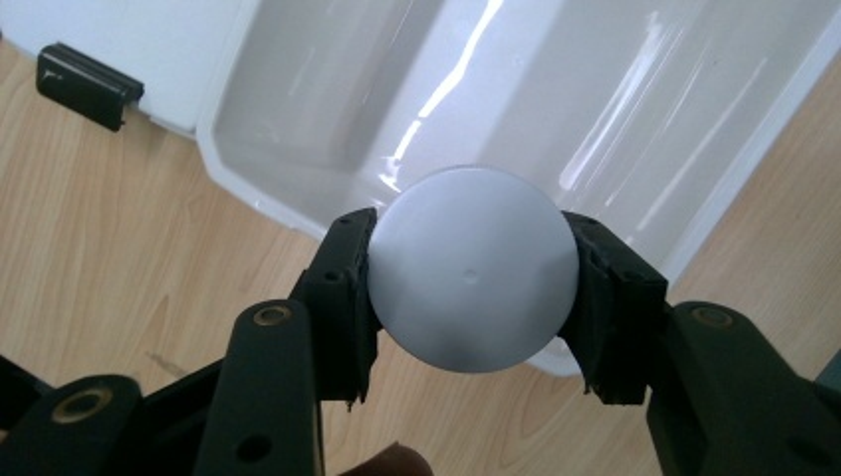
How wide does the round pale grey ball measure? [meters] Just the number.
0.043
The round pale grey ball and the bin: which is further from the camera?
bin
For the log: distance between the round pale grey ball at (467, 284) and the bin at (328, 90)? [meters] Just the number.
0.203
